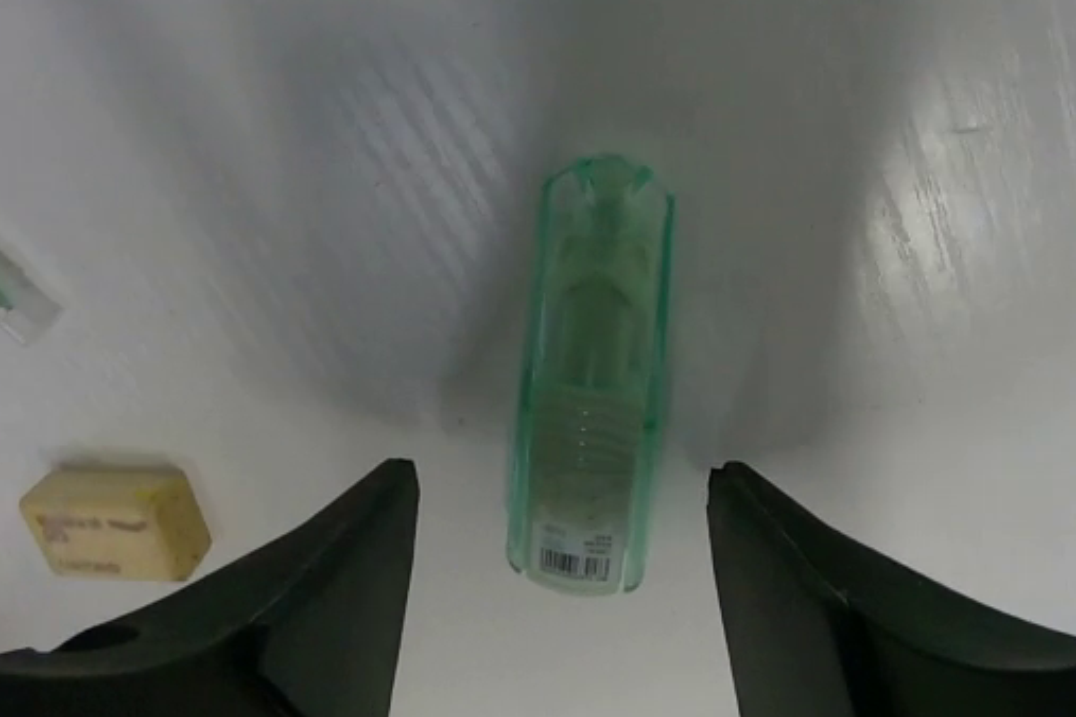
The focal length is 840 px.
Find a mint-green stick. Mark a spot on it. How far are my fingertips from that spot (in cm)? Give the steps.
Where the fingertips would meet: pixel (560, 475), depth ≈ 14.9 cm
Mint-green stick: pixel (593, 397), depth ≈ 13.8 cm
Ahead = object depth − fingertip depth = 13.8 − 14.9 = -1.1 cm
Right of the fingertips ≈ 0.6 cm
Down from the fingertips ≈ -1.4 cm
Straight-line distance = √(ahead² + right² + down²) = √((-1.1)² + 0.6² + (-1.4)²) = 1.9 cm
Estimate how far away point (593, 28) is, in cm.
11.7
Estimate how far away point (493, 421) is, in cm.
15.5
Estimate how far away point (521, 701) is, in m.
0.198
